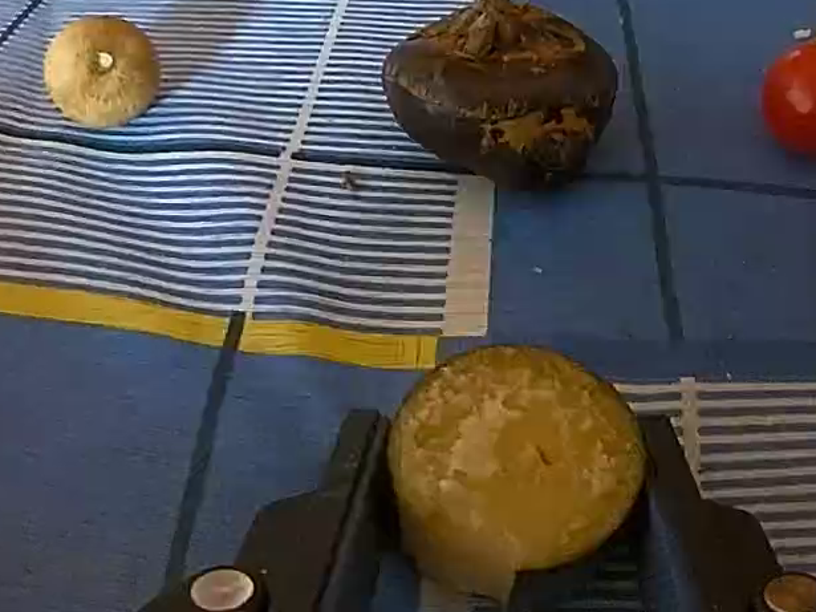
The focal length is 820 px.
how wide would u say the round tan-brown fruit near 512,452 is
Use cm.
Approx. 3.3 cm.
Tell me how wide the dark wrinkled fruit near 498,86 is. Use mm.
Approx. 45 mm.
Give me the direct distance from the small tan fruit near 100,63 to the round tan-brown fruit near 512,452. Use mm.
Approx. 124 mm.
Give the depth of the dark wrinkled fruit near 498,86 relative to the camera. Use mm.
Approx. 155 mm.
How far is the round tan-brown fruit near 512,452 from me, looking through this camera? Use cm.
Approx. 10.0 cm.
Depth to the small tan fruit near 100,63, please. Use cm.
Approx. 15.9 cm.
